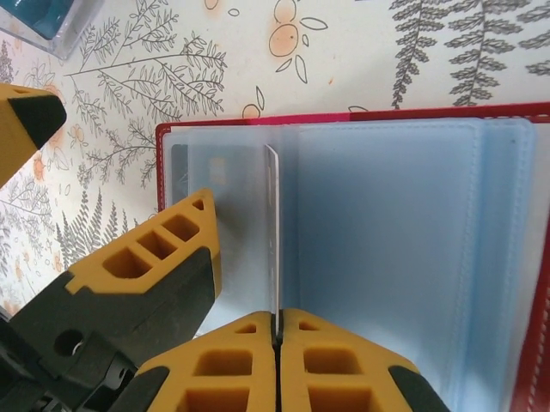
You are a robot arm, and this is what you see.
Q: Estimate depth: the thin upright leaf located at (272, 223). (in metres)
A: Its depth is about 0.122 metres.
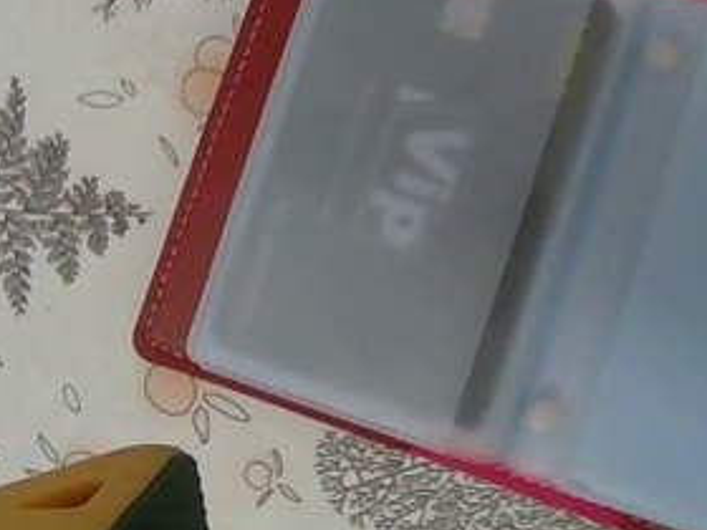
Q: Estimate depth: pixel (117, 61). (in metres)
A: Its depth is about 0.208 metres.
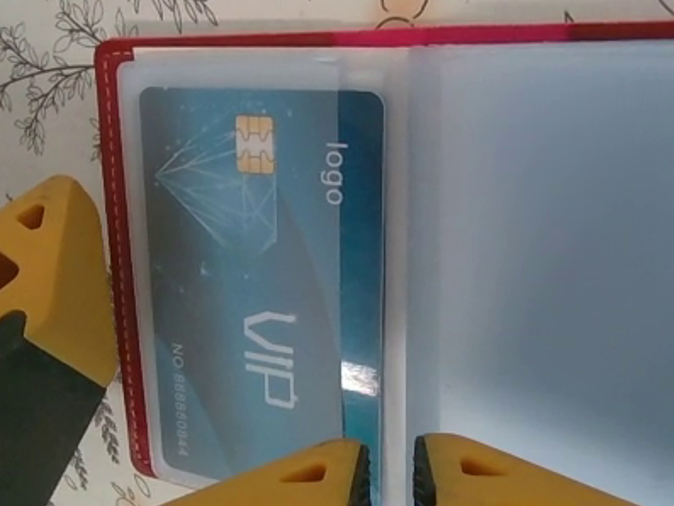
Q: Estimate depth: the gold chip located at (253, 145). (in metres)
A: Its depth is about 0.130 metres.
